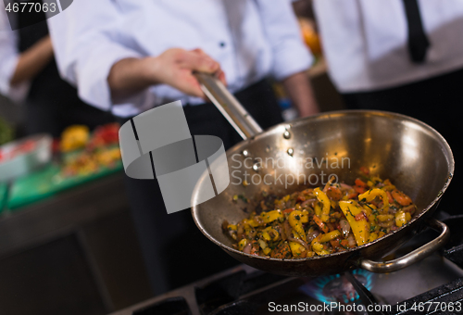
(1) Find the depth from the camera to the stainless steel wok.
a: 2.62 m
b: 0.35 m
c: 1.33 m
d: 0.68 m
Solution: d
